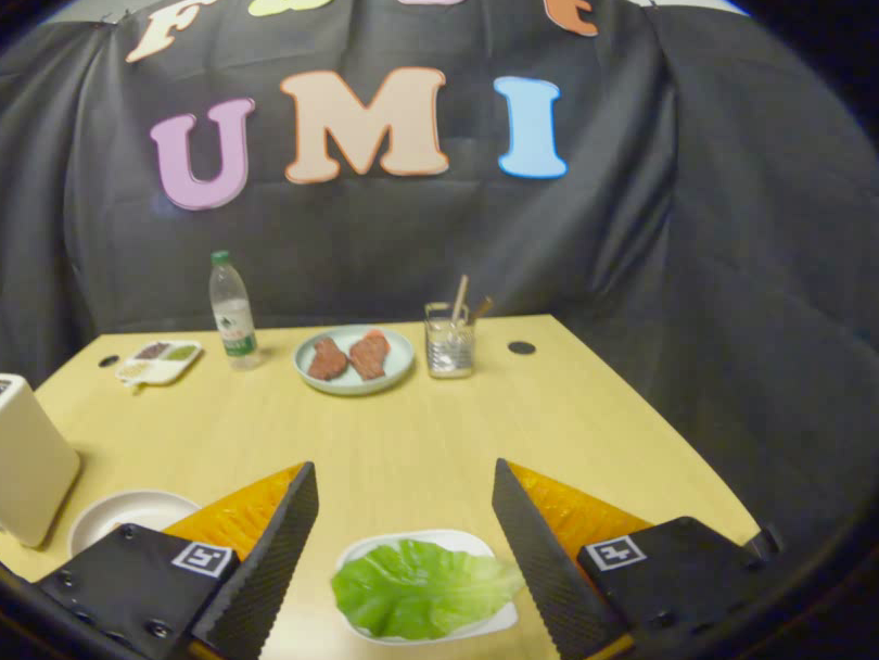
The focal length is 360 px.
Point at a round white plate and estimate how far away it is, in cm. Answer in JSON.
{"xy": [345, 384], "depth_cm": 53.2}
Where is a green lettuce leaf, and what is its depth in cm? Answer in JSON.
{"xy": [418, 587], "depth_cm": 22.5}
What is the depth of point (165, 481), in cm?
33.0
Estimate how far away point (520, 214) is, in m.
0.802
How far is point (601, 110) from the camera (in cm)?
65.3
